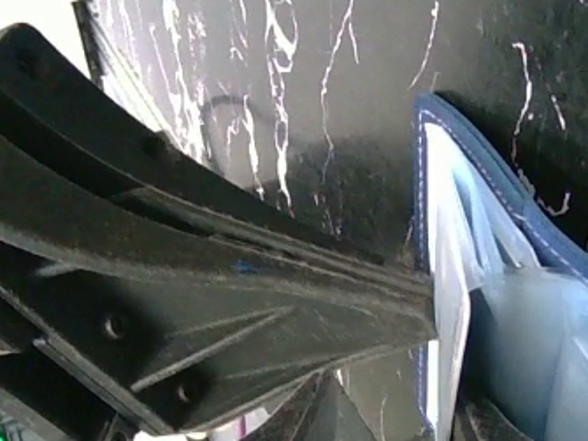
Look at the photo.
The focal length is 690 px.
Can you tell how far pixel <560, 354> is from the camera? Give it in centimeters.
11.3 cm.
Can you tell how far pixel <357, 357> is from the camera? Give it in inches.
Close to 7.1 in.
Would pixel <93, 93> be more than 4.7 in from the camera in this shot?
Yes.
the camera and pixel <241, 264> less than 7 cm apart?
No.
